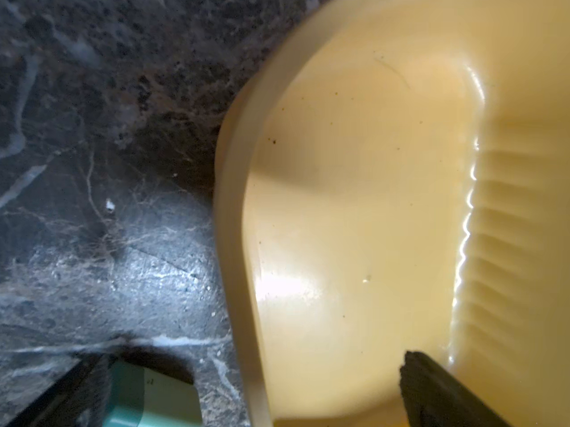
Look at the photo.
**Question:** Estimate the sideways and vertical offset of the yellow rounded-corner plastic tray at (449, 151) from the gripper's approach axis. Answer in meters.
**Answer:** right: 0.102 meters / up: 0.038 meters

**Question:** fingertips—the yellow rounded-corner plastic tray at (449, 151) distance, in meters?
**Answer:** approximately 0.139 meters

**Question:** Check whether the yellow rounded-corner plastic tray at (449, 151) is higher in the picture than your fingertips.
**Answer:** yes

